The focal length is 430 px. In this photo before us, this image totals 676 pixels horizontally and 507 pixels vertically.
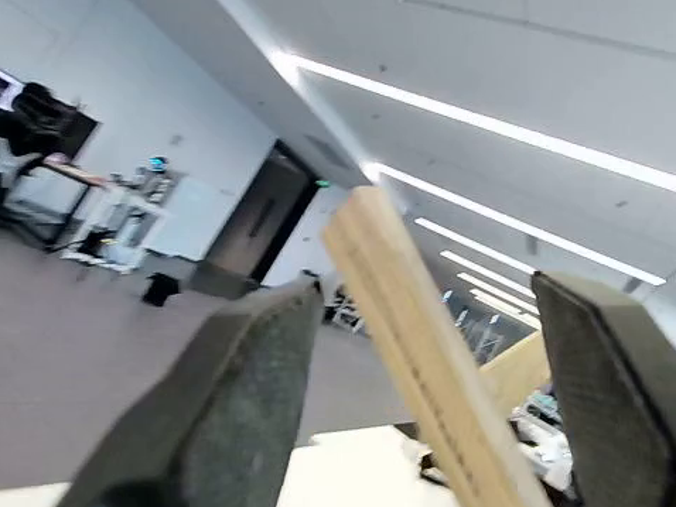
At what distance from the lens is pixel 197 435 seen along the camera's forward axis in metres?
0.055

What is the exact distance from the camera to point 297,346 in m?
0.087

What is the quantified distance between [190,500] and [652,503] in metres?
0.059

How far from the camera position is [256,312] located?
0.074m

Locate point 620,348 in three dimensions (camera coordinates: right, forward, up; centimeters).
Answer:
(4.2, 5.8, -1.4)

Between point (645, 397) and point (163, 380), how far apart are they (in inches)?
2.62

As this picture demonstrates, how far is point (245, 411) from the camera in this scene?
6.6cm

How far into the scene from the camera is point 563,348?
7.5 centimetres

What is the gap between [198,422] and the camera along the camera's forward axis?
5.6 centimetres

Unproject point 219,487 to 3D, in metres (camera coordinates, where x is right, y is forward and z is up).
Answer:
(-0.016, 0.059, -0.031)

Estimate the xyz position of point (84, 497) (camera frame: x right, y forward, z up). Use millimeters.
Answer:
(-27, 49, -26)

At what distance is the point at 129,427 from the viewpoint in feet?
0.185

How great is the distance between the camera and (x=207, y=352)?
6.7cm

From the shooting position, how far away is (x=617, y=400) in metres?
0.057
